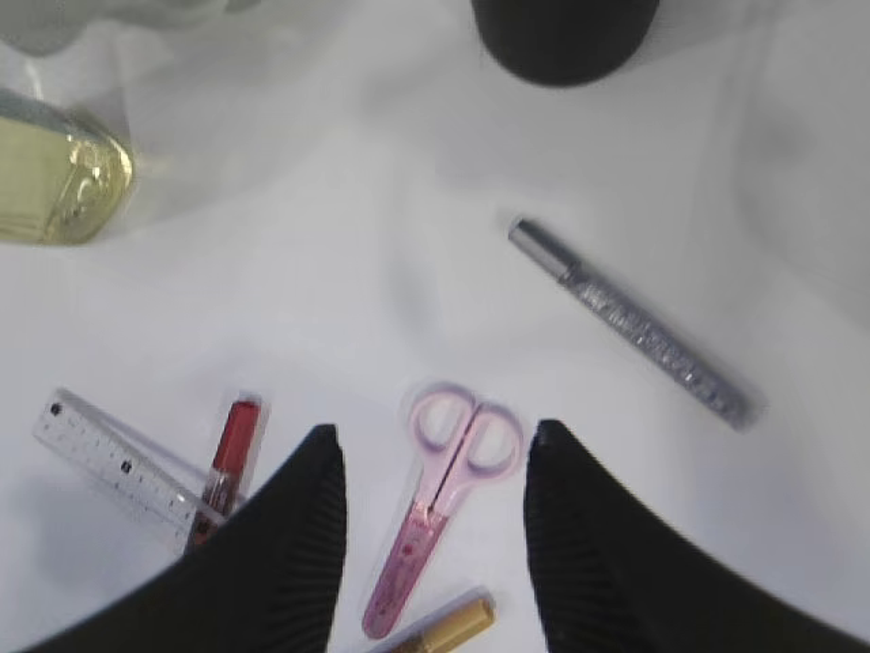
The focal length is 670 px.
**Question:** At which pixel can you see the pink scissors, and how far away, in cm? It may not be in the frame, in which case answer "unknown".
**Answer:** (x=442, y=510), 30.9 cm

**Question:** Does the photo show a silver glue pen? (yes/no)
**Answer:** yes

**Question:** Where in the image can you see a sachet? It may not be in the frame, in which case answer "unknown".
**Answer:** unknown

